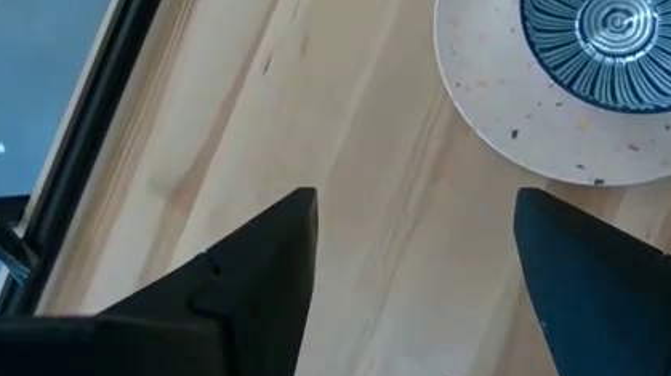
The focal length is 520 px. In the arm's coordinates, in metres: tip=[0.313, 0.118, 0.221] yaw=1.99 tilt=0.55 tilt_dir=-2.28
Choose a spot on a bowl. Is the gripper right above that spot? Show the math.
Bowl: pixel (644, 2)
Where the gripper would land: (490, 205)
Offset right in the image ≈ 0.093 m
Offset up in the image ≈ 0.114 m
Image right, in the arm's axes = (cos(yaw), sin(yaw)) = (cos(1.99), sin(1.99)) = (-0.407, 0.913)
Image up, in the arm's axes = (-sin(yaw), cos(yaw)) = (-0.913, -0.407)
Move = offset right × image right + offset up × image up = 0.093 × (-0.407, 0.913) + 0.114 × (-0.913, -0.407) = (-0.142, 0.039) m
Goal = tip + move = (0.313, 0.118) + (-0.142, 0.039) = (0.171, 0.157) m
Length of the move = √((-0.142)² + 0.039²) = 0.147 m
Lined up (within 0.02 m)? 0.147 ≥ 0.02, so no
